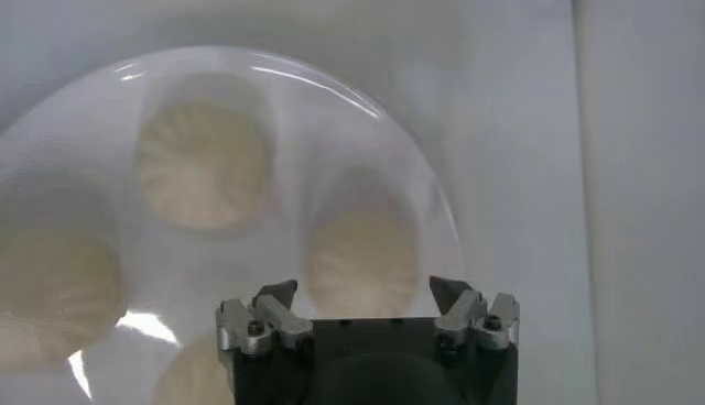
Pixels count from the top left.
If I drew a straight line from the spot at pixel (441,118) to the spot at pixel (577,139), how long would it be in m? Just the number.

0.127

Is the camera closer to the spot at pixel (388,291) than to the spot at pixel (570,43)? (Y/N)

Y

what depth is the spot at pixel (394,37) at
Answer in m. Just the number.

0.284

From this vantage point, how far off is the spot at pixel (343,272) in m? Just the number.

0.260

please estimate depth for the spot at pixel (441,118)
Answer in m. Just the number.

0.287

